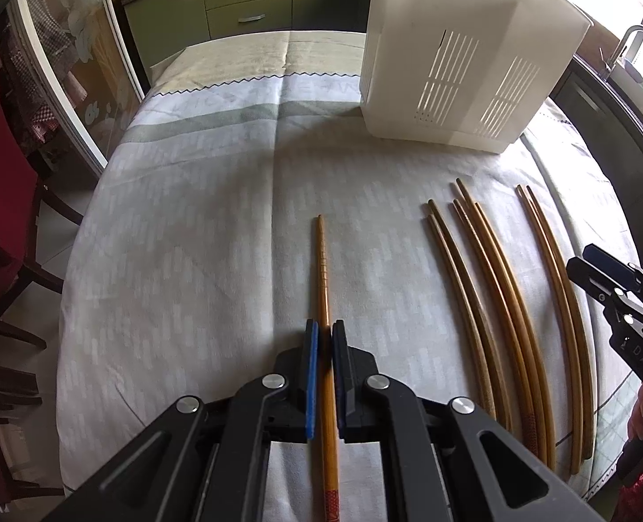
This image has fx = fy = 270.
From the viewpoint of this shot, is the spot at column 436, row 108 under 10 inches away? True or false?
true
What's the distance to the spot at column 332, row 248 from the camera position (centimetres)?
~14.7 centimetres
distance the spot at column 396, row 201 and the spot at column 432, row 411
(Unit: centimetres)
~12.4 centimetres
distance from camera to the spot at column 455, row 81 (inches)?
~5.1 inches
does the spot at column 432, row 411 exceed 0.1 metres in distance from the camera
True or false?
false
